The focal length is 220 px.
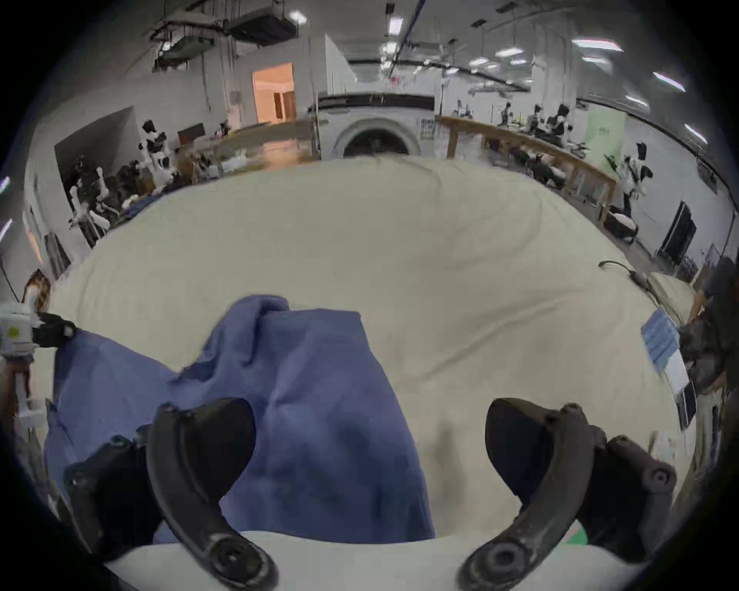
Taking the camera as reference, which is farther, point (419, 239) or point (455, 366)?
point (419, 239)

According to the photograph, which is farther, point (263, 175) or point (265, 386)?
point (263, 175)

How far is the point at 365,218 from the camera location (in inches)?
12.70

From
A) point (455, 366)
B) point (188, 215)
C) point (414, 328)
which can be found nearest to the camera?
point (455, 366)

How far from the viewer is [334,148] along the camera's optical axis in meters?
0.949

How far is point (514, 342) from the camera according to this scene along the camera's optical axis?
17.5cm

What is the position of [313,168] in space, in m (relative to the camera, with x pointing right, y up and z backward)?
(-0.170, 0.386, -0.579)

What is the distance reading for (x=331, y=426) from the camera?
0.382 feet

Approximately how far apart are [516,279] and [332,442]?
0.852 ft

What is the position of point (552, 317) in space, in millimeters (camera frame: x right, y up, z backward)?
(207, -25, -191)

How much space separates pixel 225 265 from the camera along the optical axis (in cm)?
25.8

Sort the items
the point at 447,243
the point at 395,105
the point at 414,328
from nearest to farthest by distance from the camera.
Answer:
the point at 414,328
the point at 447,243
the point at 395,105

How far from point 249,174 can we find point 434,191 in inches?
26.38

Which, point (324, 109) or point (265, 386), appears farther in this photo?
point (324, 109)

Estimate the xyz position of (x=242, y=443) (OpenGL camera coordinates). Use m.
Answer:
(-0.056, -0.065, -0.071)

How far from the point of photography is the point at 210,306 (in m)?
0.209

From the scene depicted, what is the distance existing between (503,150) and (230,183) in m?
5.623

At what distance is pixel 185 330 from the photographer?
185mm

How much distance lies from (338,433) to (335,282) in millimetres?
152

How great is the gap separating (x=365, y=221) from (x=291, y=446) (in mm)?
294

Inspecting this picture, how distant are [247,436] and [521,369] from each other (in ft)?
0.675

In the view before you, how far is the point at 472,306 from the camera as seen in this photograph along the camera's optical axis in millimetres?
205

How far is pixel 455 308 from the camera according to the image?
0.666ft
